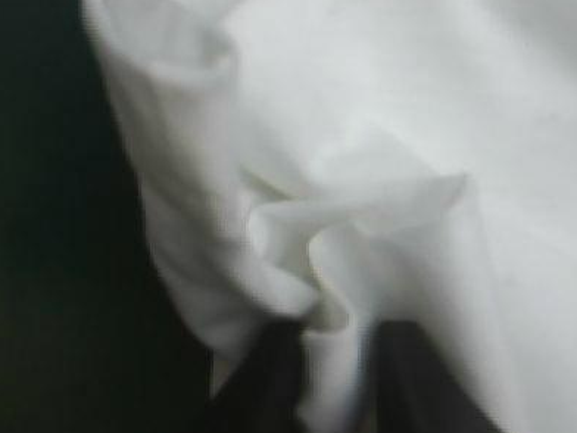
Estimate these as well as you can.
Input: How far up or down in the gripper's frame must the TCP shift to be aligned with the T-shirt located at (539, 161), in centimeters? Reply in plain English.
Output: The TCP, moving up or down in the end effector's frame to center on the T-shirt located at (539, 161), needs to go 2.8 centimeters up.
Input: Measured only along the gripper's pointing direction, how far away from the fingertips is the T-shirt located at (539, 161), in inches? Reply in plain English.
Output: The approach-axis offset between the TCP and the T-shirt located at (539, 161) is 1.1 inches.
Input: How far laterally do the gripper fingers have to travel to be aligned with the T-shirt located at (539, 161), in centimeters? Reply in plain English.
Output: The side-to-side move that centers the gripper on the T-shirt located at (539, 161) is 3.6 centimeters right.
